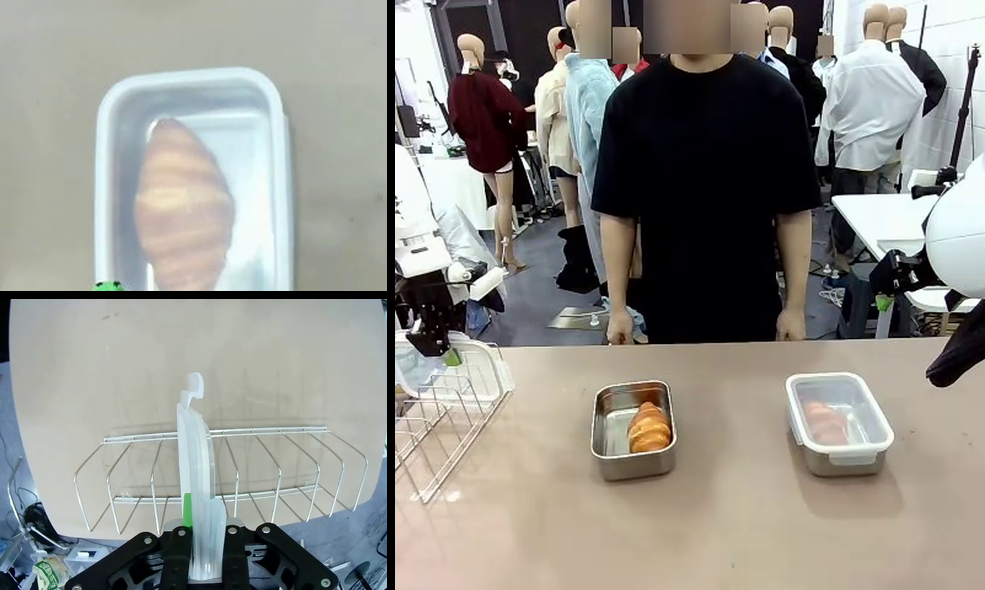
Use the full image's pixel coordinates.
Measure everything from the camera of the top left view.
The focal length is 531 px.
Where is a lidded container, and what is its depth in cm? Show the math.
Location: (195, 212)
Endpoints: (94, 210), (292, 210)
Size in pixels = 292 − 94 = 198 px
Physical size ≈ 13.7 cm
Depth = focal length × physical size ÷ size in pixels = 531 × 13.7 ÷ 198 = 36.7 cm
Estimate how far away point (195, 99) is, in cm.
38.5
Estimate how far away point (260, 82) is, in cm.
35.1
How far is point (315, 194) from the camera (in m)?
0.396
